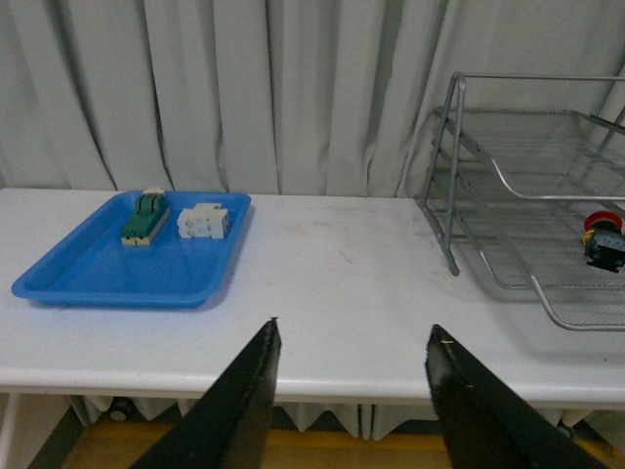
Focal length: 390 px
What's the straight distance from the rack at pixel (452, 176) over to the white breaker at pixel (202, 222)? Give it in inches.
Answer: ~15.7 in
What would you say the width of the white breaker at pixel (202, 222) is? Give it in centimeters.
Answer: 8.2 cm wide.
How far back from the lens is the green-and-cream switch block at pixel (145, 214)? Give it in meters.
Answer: 0.666 m, roughly.
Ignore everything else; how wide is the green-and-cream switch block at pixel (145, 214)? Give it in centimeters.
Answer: I'd say 5.7 cm.
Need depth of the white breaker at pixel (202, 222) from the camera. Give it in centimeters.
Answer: That's 63.8 cm.
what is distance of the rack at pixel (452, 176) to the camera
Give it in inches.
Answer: 23.0 in, roughly.
